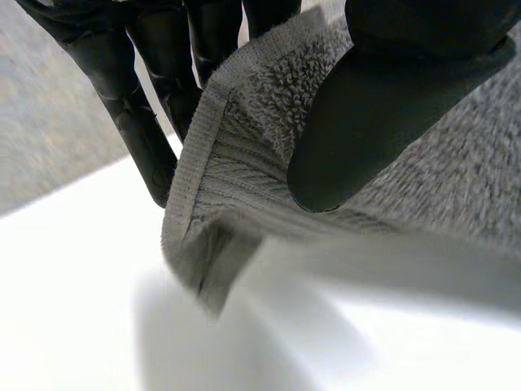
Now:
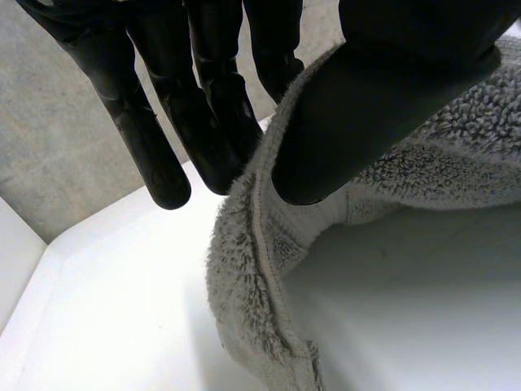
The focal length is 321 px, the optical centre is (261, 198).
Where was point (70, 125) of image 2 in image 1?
out of view
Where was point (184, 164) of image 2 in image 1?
[107, 168]
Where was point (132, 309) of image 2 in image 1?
out of view
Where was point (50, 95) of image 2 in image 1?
out of view
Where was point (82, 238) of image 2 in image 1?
out of view
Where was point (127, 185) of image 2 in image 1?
[16, 195]
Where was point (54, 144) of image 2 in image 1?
out of view
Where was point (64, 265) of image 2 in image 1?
out of view
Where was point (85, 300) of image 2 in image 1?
out of view
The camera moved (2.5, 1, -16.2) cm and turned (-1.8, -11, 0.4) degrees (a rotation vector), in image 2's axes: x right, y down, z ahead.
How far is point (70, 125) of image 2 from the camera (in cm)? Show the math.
Same point in image 1: out of view, so can't triangulate
Depth: about 59.0 cm
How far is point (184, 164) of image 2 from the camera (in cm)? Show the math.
Same point in image 1: (107, 168)
Lens distortion: small
With the camera's turn undone = (107, 168) rotated by (1.8, 11, -0.4) degrees = (177, 161)
Shift in x = 177 - 184 = -7 px, too small to triangulate
Depth: about 68.0 cm
